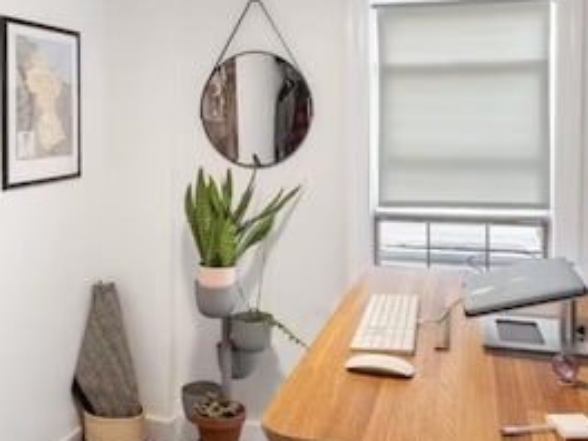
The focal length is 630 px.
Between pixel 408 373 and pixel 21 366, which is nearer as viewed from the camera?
pixel 408 373

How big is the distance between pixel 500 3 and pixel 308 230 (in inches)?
49.7

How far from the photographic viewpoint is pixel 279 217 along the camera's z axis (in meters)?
2.83

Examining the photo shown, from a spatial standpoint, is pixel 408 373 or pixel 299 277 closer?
pixel 408 373

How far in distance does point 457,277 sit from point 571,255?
2.56 feet

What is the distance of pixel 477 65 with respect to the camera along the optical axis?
2683 millimetres

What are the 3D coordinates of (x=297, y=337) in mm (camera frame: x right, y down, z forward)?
(8, 513, 2861)

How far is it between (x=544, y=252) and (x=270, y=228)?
1158mm

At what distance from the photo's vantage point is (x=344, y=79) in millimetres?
2691

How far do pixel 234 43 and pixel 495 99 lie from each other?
3.82 ft

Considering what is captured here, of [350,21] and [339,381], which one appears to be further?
[350,21]

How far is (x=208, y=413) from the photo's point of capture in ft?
8.49

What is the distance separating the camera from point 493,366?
128cm

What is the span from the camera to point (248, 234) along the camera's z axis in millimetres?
2763

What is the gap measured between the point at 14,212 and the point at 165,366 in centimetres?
102

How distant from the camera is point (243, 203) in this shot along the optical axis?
2.70m

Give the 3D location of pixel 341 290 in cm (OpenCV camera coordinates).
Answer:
(20, 30, 279)

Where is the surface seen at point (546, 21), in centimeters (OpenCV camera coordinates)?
(104, -83, 261)

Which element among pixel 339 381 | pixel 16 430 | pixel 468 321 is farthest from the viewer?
pixel 16 430

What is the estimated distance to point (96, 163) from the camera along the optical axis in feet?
9.54

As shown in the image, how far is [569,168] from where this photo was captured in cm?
256

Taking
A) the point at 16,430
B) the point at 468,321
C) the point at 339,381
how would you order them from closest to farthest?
the point at 339,381, the point at 468,321, the point at 16,430

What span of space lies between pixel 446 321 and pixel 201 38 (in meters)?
1.89
